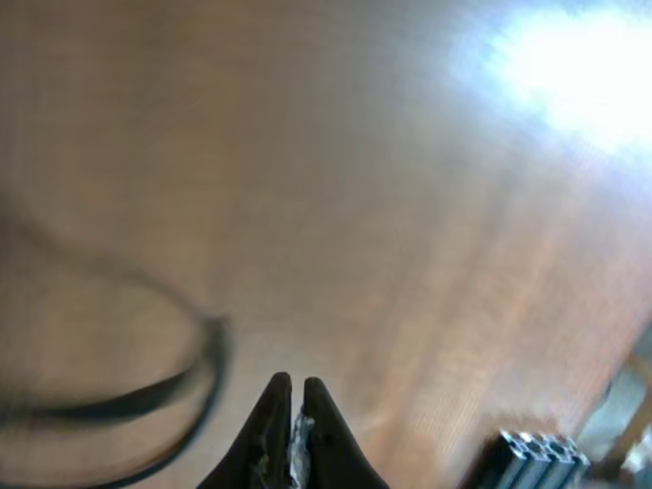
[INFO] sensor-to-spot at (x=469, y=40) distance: 20.0 cm
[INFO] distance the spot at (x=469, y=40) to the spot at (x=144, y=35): 14.0 cm
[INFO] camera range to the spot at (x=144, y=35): 17.4 cm
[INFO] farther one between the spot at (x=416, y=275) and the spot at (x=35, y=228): The spot at (x=416, y=275)
